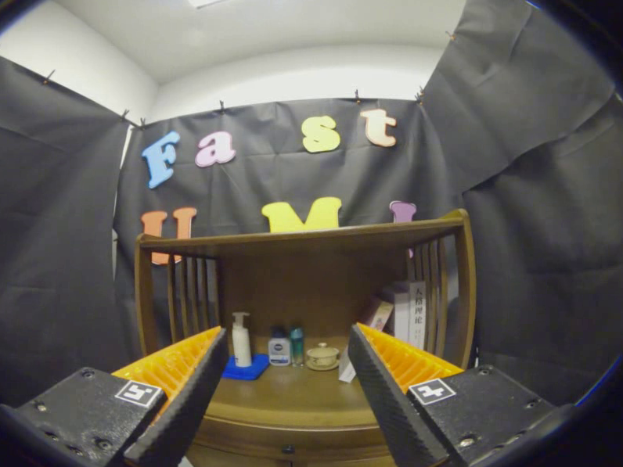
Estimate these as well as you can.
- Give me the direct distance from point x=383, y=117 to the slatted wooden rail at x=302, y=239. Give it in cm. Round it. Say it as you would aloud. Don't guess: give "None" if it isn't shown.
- one hundred twenty-two centimetres
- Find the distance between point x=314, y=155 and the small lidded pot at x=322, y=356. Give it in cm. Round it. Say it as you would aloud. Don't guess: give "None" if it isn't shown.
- one hundred centimetres
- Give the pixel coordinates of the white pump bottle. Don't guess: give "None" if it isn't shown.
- x=241, y=340
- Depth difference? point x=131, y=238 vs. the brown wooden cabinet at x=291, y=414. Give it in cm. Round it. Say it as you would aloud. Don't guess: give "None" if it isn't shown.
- sixty-seven centimetres
